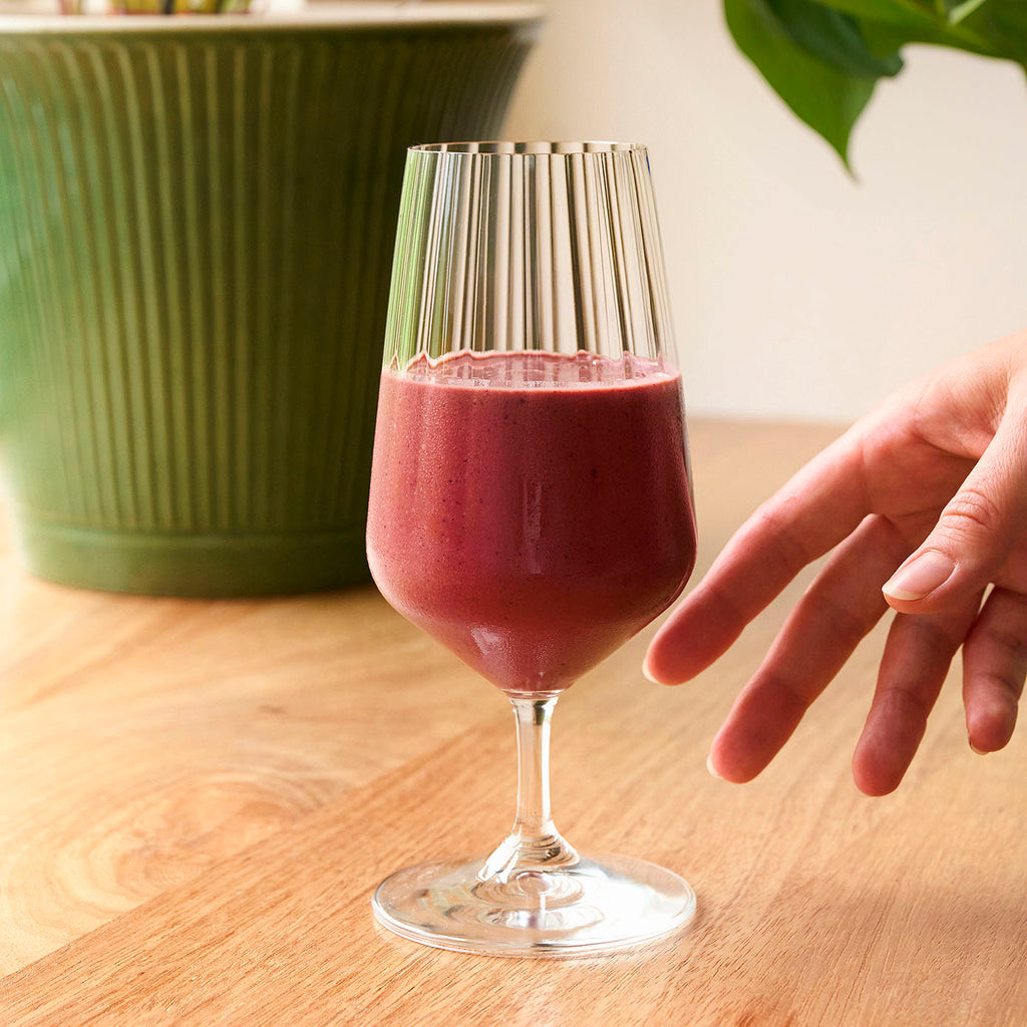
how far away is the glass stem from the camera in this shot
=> 20.2 inches
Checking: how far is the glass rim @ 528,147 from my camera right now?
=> 19.4 inches
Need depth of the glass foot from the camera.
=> 19.7 inches
